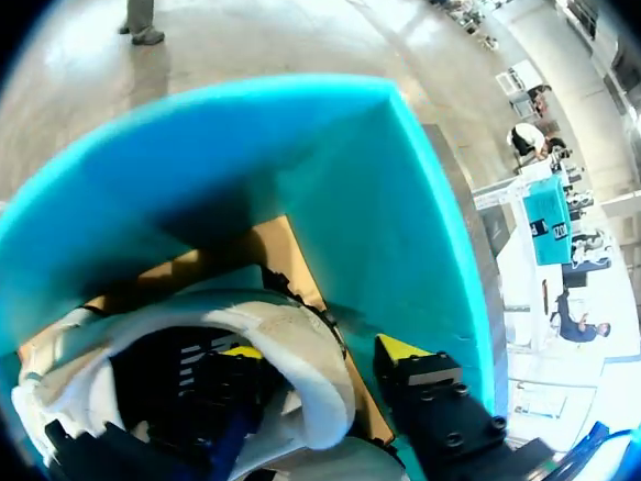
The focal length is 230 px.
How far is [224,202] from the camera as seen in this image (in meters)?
0.098

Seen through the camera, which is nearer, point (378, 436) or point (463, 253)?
point (463, 253)

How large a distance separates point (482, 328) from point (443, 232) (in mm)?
43

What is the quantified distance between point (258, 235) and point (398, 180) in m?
0.123

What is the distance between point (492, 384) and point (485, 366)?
0.056 feet

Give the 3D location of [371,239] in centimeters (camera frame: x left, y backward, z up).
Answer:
(-2.3, -10.2, 0.0)

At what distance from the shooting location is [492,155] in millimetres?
2134

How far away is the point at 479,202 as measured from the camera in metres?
0.760

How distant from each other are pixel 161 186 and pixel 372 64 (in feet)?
7.082

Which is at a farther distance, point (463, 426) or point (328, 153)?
point (328, 153)

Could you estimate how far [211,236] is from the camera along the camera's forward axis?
0.139 metres

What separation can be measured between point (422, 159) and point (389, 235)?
0.035 meters

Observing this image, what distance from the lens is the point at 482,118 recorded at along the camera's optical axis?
2294 millimetres

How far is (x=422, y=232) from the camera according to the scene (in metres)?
0.075

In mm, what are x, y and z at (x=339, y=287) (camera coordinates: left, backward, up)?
(-12, -150, -31)

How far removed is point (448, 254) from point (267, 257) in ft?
0.436

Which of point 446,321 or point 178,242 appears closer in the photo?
point 446,321

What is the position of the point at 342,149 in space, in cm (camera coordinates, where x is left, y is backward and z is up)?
(-0.9, -9.0, 3.7)

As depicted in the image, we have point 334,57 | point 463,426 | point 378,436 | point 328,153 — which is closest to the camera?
point 463,426

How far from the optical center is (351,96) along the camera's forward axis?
0.059 m

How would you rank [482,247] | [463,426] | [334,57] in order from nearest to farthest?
[463,426], [482,247], [334,57]

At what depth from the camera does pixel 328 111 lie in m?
0.064

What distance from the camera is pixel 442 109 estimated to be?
181.4 centimetres
